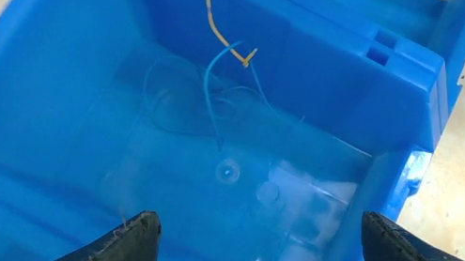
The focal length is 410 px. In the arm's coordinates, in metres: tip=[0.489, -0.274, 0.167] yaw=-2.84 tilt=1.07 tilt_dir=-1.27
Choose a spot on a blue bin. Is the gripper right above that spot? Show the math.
Blue bin: at (85, 129)
Where the gripper would land: (259, 238)
Error right in the image ≈ -0.128 m
Error up in the image ≈ 0.077 m
Image right, in the arm's axes = (cos(yaw), sin(yaw)) = (cos(-2.84), sin(-2.84)) = (-0.955, -0.297)
Image up, in the arm's axes = (-sin(yaw), cos(yaw)) = (0.297, -0.955)
Move = error right · image right + error up · image up = -0.128 · (-0.955, -0.297) + 0.077 · (0.297, -0.955) = (0.145, -0.036) m
Goal = tip + move = (0.489, -0.274) + (0.145, -0.036) = (0.634, -0.310) m
Length of the move = √(0.145² + (-0.036)²) = 0.149 m
Lined up (within 0.02 m)? 0.149 ≥ 0.02, so no
